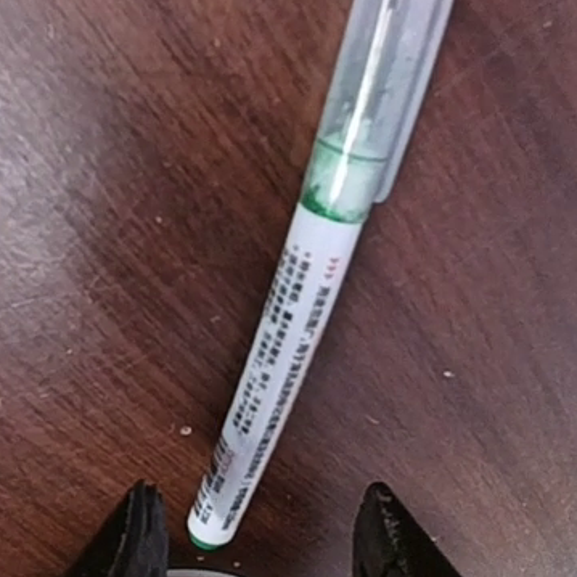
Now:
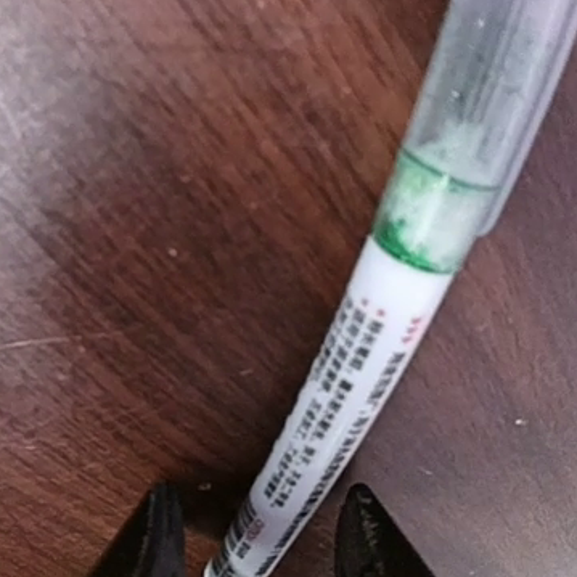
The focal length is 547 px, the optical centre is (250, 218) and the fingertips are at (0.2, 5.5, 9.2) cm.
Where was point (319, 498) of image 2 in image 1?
[278, 425]
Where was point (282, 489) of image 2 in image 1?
[246, 416]
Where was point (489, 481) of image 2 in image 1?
[431, 434]
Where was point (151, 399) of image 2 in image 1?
[142, 344]
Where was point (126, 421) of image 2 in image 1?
[122, 366]
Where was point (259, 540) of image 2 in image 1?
[231, 472]
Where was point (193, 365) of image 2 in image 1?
[174, 313]
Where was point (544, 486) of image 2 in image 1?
[485, 443]
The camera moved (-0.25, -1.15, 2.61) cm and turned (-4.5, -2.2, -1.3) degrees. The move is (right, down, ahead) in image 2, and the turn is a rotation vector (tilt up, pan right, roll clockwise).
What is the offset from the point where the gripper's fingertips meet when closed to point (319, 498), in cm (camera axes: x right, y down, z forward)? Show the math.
Same point in image 1: (278, 425)
Lens distortion: too large to triangulate
Estimated depth: about 7.9 cm
Right of the camera: about 1.1 cm
Down from the camera: about 4.5 cm
From the fingertips = (right, down, depth) - fingertips = (1.1, 4.5, 7.9) - (0.2, 5.5, 9.2) = (0.9, -1.0, -1.3) cm
Between the fingers? maybe
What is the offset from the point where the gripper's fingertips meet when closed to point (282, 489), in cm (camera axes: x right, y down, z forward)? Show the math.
Same point in image 1: (246, 416)
Lens distortion: too large to triangulate
Estimated depth: about 7.8 cm
Right of the camera: about 0.5 cm
Down from the camera: about 4.2 cm
From the fingertips = (right, down, depth) - fingertips = (0.5, 4.2, 7.8) - (0.2, 5.5, 9.2) = (0.3, -1.3, -1.4) cm
Between the fingers? maybe
